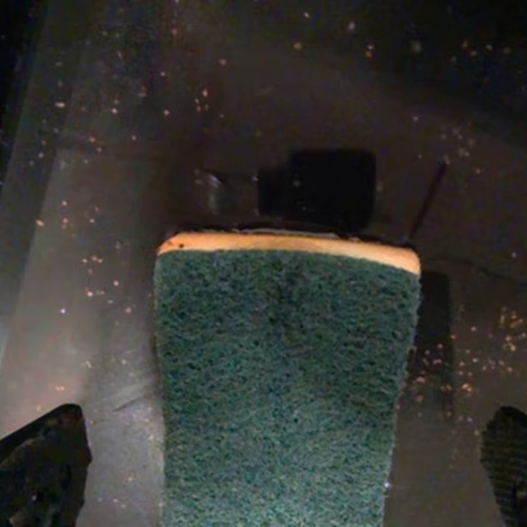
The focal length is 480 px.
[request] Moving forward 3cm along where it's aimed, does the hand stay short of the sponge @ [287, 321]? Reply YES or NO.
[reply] NO.
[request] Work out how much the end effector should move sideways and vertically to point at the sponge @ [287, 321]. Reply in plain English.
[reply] 0.1cm right and 1.5cm up in the end effector's frame.
